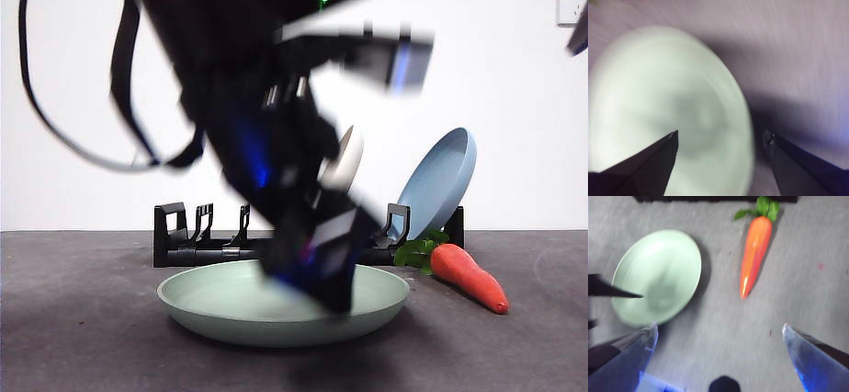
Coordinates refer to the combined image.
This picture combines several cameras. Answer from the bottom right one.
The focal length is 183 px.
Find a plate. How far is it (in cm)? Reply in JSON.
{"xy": [657, 273], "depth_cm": 39.0}
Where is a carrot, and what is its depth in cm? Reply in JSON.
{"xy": [754, 249], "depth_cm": 30.8}
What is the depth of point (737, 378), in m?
0.278
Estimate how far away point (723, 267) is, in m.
0.351
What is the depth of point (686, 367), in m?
0.305
